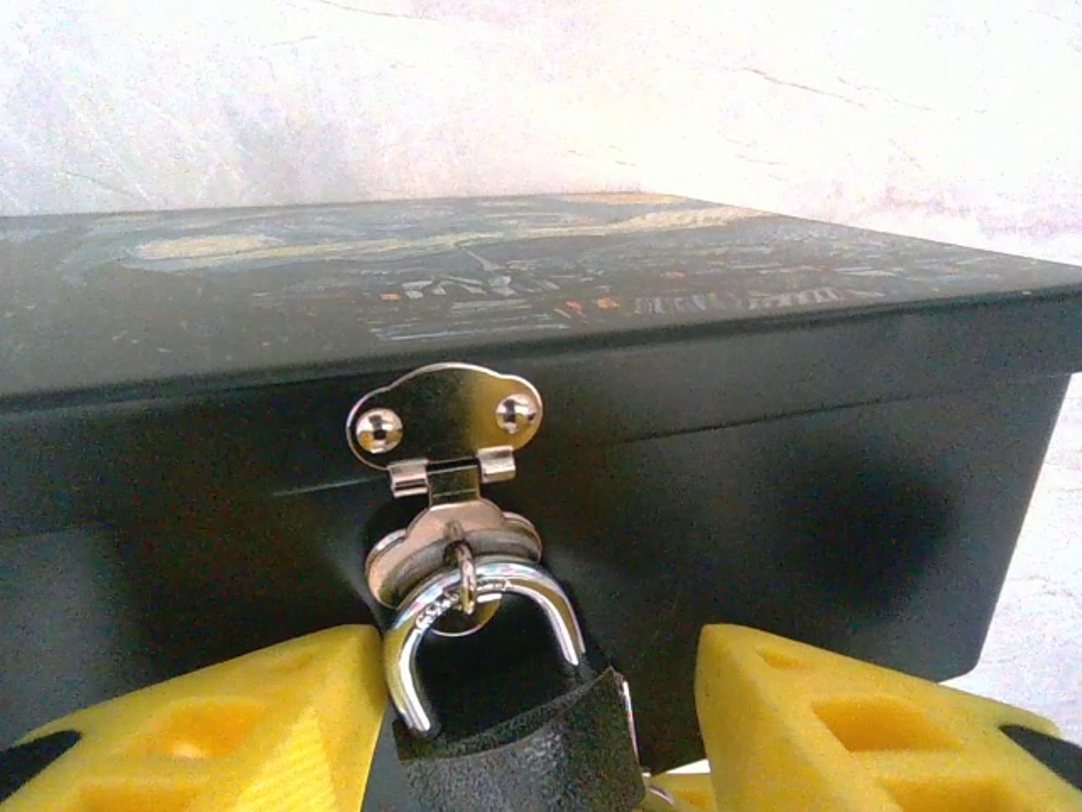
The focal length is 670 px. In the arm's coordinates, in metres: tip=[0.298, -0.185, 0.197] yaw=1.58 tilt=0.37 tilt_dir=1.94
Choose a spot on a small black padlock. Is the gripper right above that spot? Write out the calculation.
Small black padlock: at (508, 751)
Going straight down, the gripper lands at: (537, 659)
Gap right in the image: about -0.007 m
Gap up in the image: about -0.005 m
Image right, in the arm's axes = (cos(yaw), sin(yaw)) = (cos(1.58), sin(1.58)) = (-0.009, 1.000)
Image up, in the arm's axes = (-sin(yaw), cos(yaw)) = (-1.000, -0.009)
Move = gap right * image right + gap up * image up = -0.007 * (-0.009, 1.000) + (-0.005) * (-1.000, -0.009) = (0.005, -0.007) m
New position = tip + move = (0.298, -0.185) + (0.005, -0.007) = (0.303, -0.192) m
Distance to move = sqrt(0.005^2 + (-0.007)^2) = 0.009 m
Lined up (within 0.02 m)? 0.009 < 0.02, so yes
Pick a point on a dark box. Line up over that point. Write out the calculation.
Dark box: at (795, 459)
Going straight down, the gripper lands at: (537, 659)
Gap right in the image: about 0.043 m
Gap up in the image: about 0.024 m
Image right, in the arm's axes = (cos(yaw), sin(yaw)) = (cos(1.58), sin(1.58)) = (-0.009, 1.000)
Image up, in the arm's axes = (-sin(yaw), cos(yaw)) = (-1.000, -0.009)
Move = gap right * image right + gap up * image up = 0.043 * (-0.009, 1.000) + 0.024 * (-1.000, -0.009) = (-0.024, 0.043) m
New position = tip + move = (0.298, -0.185) + (-0.024, 0.043) = (0.274, -0.142) m
Distance to move = sqrt((-0.024)^2 + 0.043^2) = 0.049 m
Already lined up (within 0.02 m)? 0.049 >= 0.02, so no
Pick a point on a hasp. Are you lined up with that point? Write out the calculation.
Hasp: at (443, 422)
Going straight down, the gripper lands at: (537, 659)
Gap right in the image: about -0.012 m
Gap up in the image: about 0.036 m
Image right, in the arm's axes = (cos(yaw), sin(yaw)) = (cos(1.58), sin(1.58)) = (-0.009, 1.000)
Image up, in the arm's axes = (-sin(yaw), cos(yaw)) = (-1.000, -0.009)
Move = gap right * image right + gap up * image up = -0.012 * (-0.009, 1.000) + 0.036 * (-1.000, -0.009) = (-0.036, -0.012) m
New position = tip + move = (0.298, -0.185) + (-0.036, -0.012) = (0.262, -0.197) m
Distance to move = sqrt((-0.036)^2 + (-0.012)^2) = 0.038 m
Lined up (within 0.02 m)? 0.038 >= 0.02, so no
